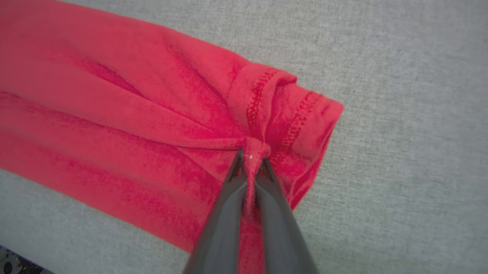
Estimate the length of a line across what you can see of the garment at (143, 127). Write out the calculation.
Physical span ≈ 12.4 cm
Endpoints: (111, 215), (179, 33)
Span in pixels = √((179 − 111)² + (215 − 33)²) = 194 px
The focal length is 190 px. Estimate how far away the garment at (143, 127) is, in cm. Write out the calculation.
Depth = focal length × physical span / span in pixels = 190 × 12.4 / 194 = 12.1 cm
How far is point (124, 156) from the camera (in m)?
0.120
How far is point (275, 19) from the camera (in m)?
0.117
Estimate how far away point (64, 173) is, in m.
0.126
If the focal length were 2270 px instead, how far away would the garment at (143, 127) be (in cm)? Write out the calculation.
Depth = focal length × physical span / span in pixels = 2270 × 12.4 / 194 = 145.1 cm
